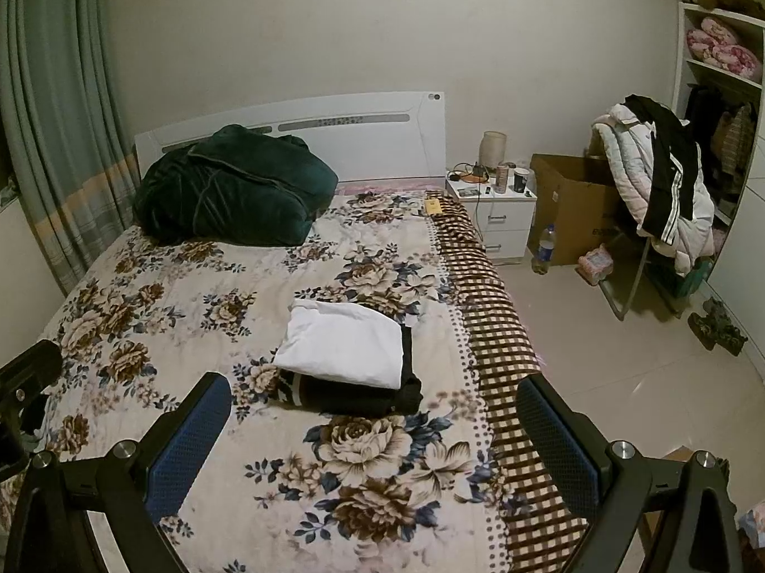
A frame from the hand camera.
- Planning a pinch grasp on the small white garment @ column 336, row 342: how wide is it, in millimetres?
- 267 mm.
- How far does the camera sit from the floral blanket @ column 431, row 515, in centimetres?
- 56.5 cm.
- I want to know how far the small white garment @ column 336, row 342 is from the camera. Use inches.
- 29.6 in.
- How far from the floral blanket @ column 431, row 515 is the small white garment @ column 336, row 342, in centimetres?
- 43.7 cm.
